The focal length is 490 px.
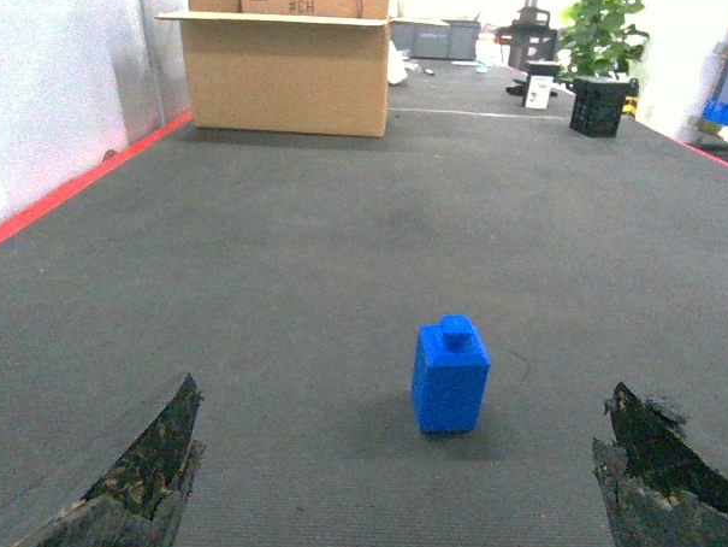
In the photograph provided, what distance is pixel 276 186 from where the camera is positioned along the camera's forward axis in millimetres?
854

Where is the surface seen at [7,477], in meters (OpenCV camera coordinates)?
(-0.243, 0.140, 0.329)

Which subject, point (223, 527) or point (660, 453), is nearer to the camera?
point (660, 453)

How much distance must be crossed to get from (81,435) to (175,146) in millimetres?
820

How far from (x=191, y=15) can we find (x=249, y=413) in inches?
34.62

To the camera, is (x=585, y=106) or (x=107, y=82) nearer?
(x=107, y=82)

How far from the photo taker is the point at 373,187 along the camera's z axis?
86.4 cm

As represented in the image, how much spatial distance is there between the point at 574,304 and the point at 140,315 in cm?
46.8

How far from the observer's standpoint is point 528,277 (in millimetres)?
595

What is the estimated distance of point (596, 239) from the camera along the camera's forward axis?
2.321 ft

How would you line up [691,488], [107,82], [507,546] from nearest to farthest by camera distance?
[691,488], [507,546], [107,82]

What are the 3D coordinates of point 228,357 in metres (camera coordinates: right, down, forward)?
(-0.124, 0.077, 0.445)

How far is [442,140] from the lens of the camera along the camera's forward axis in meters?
1.19

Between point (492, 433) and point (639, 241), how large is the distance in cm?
47.9

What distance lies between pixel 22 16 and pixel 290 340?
2.235 ft

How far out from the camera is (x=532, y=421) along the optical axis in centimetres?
38.6

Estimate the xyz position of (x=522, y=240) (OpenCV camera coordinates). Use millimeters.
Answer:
(226, -47, 693)

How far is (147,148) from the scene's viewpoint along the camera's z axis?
102.5cm

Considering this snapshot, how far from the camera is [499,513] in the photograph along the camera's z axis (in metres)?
0.32

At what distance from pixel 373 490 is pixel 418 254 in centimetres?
36.2

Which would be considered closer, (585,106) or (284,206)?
(284,206)

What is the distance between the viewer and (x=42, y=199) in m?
0.79

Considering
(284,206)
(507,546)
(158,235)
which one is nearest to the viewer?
(507,546)
